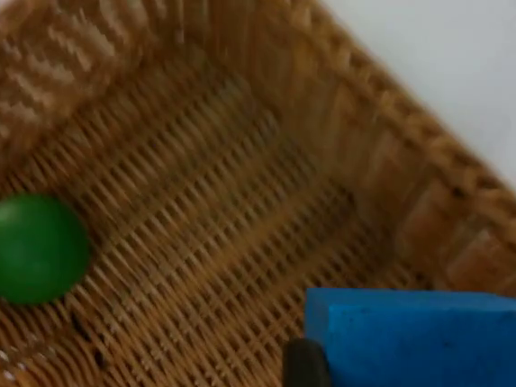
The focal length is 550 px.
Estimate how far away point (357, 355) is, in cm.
11.0
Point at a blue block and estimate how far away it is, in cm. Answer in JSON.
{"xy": [412, 361], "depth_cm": 11.0}
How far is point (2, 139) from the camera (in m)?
0.24
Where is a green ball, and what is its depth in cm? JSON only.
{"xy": [31, 247], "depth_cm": 21.5}
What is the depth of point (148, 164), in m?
0.25
